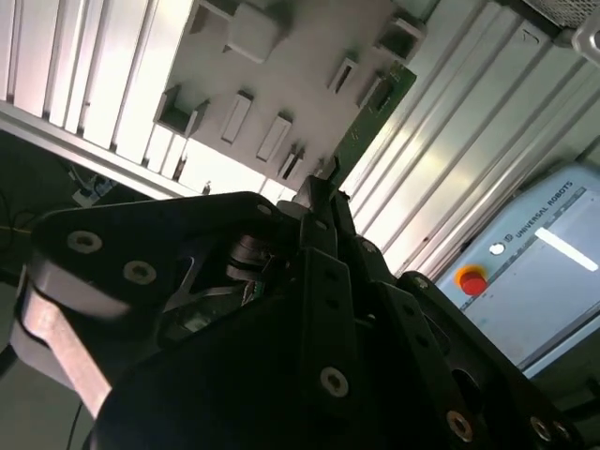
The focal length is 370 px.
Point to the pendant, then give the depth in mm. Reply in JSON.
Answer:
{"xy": [544, 272], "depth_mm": 454}

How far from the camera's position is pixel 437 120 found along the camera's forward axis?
1.314 ft

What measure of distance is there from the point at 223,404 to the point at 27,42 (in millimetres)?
471

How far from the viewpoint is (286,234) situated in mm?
119

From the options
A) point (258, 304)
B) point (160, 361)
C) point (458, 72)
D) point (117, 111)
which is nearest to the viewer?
point (160, 361)

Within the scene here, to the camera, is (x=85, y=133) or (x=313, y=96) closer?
(x=313, y=96)

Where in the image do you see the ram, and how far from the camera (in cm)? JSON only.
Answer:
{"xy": [375, 116], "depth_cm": 15.8}

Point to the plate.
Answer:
(272, 55)

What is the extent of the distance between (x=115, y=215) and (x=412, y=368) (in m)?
0.074

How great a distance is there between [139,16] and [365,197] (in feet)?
1.012

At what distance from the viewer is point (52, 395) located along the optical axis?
1.366 meters

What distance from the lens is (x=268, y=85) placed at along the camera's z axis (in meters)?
0.383

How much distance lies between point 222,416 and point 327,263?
0.049m

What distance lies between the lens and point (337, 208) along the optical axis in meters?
0.151

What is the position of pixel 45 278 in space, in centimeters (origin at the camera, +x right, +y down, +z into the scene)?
(-4.8, 1.1, 6.9)

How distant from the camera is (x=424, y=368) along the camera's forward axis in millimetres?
76

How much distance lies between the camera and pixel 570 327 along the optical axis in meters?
0.500

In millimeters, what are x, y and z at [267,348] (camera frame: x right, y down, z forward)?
(-6, 25, 73)

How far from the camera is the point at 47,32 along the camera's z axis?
375mm
